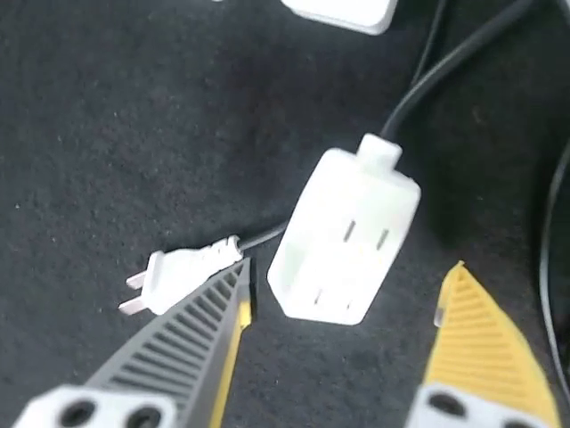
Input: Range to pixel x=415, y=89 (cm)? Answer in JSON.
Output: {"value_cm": 12.3}
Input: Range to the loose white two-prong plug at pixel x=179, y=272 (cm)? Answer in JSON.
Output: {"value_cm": 14.8}
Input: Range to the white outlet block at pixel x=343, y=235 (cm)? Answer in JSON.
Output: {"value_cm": 11.3}
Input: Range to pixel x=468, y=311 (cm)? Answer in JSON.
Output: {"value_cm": 10.2}
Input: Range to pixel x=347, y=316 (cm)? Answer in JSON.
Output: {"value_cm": 12.1}
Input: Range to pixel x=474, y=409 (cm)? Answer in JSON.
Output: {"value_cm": 7.0}
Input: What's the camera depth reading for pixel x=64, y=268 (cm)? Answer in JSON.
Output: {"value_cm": 18.7}
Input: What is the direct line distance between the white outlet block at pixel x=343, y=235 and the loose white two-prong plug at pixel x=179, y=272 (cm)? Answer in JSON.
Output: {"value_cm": 6.6}
